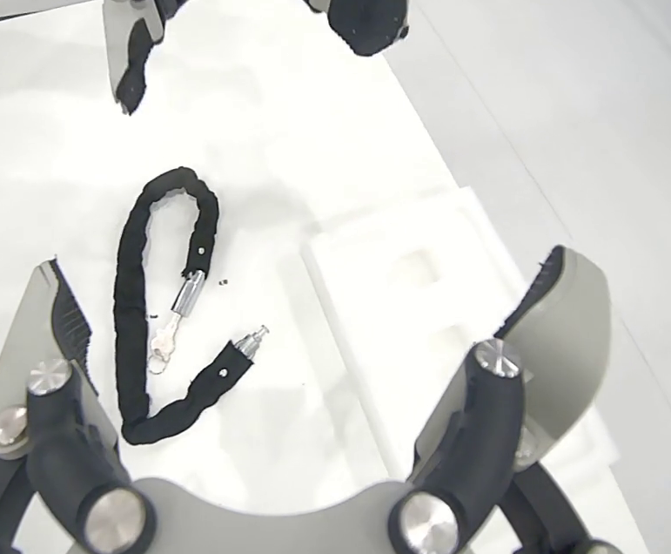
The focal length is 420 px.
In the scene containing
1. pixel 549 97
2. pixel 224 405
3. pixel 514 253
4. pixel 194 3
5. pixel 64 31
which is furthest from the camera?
pixel 549 97

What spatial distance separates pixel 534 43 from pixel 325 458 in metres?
1.645

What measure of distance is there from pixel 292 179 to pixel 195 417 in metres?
0.288

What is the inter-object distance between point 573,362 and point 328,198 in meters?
0.434

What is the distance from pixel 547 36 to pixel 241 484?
5.841 feet

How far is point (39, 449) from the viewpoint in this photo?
67mm

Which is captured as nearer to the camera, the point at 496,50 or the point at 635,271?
the point at 635,271

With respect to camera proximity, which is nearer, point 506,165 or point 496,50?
point 506,165

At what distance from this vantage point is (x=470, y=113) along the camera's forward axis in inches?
52.28

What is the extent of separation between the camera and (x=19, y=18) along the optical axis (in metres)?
0.492

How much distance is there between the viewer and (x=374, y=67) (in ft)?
1.870

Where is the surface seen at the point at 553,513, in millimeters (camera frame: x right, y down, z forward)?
(41, 44, 83)

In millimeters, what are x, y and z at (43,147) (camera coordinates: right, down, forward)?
(-358, -156, 451)

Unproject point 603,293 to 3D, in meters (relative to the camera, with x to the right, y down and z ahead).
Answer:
(0.054, 0.003, 0.089)

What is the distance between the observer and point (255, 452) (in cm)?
40.8

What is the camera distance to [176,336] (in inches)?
16.70

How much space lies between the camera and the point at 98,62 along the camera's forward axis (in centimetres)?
49.7

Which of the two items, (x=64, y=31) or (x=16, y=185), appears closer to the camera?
(x=16, y=185)

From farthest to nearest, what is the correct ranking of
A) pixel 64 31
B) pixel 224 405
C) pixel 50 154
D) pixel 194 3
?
pixel 194 3, pixel 64 31, pixel 50 154, pixel 224 405

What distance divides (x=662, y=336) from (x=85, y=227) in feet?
4.737

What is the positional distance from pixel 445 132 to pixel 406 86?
20.2cm

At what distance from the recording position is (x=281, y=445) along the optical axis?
16.33 inches

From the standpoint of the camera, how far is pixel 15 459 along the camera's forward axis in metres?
0.076
